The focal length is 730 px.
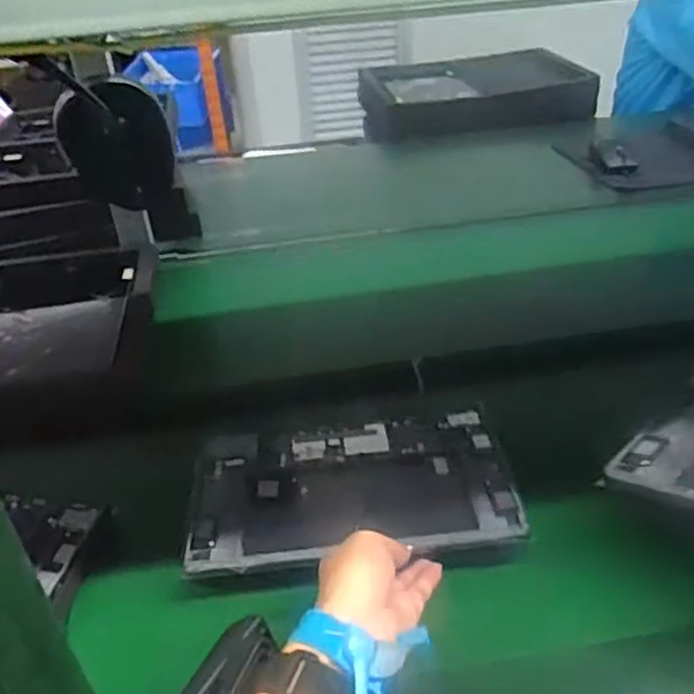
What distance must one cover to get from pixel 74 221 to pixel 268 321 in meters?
0.294

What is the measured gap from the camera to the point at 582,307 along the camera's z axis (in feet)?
3.278

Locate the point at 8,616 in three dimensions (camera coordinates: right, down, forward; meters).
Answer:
(-0.155, 0.123, 0.332)

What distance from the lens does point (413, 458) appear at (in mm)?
624

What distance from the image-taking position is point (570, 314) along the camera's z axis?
3.293 feet

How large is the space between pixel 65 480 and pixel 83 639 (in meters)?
0.157

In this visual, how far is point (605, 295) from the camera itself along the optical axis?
0.993 meters

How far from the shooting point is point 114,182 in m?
0.955

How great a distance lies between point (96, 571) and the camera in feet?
1.887

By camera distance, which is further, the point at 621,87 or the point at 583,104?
the point at 621,87

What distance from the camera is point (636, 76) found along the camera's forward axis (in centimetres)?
169.2

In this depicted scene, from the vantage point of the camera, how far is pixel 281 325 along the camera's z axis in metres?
0.965

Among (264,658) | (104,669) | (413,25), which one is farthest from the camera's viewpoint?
(413,25)

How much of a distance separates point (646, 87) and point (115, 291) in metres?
1.319

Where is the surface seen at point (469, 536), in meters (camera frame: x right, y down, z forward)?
(0.091, 0.140, 0.538)

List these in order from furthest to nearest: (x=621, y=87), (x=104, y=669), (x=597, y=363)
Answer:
(x=621, y=87), (x=597, y=363), (x=104, y=669)

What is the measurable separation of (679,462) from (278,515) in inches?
11.72

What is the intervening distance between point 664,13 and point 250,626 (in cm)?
156.3

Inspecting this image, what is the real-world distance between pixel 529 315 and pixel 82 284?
600 mm

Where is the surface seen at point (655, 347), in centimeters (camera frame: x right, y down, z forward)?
(31.5, 0.1, 74.3)

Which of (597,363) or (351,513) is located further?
(597,363)

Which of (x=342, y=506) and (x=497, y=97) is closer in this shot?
(x=342, y=506)

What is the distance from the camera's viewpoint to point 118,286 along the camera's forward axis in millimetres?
965
